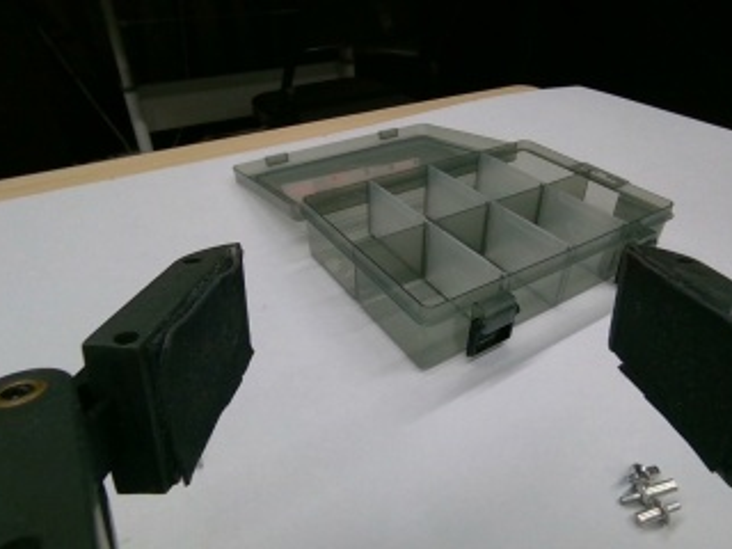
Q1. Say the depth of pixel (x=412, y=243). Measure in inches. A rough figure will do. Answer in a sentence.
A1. It's roughly 11 inches from the lens.

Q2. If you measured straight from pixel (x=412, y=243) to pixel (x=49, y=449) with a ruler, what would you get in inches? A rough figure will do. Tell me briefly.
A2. Somewhere around 9 inches.

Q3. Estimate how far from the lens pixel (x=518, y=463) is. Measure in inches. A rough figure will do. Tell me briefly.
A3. Around 8 inches.

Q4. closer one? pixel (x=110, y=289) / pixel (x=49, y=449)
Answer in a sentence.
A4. It looks like pixel (x=49, y=449) is nearer.

